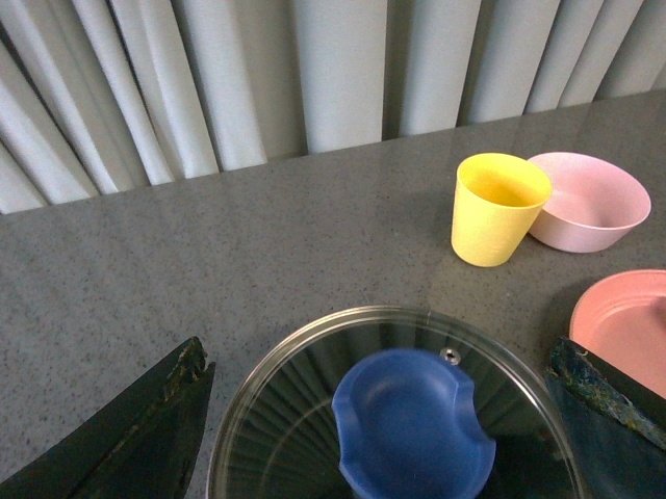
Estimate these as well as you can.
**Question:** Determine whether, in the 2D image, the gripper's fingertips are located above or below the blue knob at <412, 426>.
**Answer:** above

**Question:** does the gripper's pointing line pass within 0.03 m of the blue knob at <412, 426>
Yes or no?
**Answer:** no

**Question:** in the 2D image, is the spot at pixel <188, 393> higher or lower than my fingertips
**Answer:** lower

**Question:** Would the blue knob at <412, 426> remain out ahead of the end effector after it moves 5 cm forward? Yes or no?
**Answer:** no

